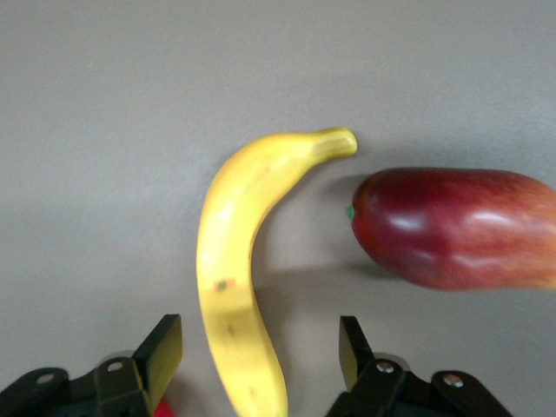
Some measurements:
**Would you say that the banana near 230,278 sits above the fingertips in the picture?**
Yes.

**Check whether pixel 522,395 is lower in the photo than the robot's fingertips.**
Yes.

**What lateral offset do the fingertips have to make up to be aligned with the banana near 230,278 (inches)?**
About 0.7 in left, I think.

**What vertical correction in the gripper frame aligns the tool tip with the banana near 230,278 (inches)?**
Shift 0.9 in up.

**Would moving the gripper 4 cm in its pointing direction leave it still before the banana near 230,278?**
No

